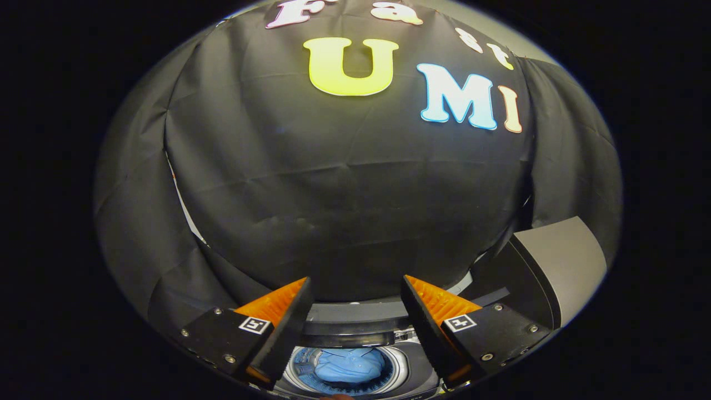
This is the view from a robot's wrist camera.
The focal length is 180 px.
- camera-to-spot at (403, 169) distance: 23.8in
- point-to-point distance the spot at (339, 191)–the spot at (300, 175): 5.6in
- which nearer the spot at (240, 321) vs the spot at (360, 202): The spot at (240, 321)
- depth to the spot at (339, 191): 23.4in
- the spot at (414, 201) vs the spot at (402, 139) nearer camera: The spot at (402, 139)
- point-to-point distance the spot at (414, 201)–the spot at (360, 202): 8.1in
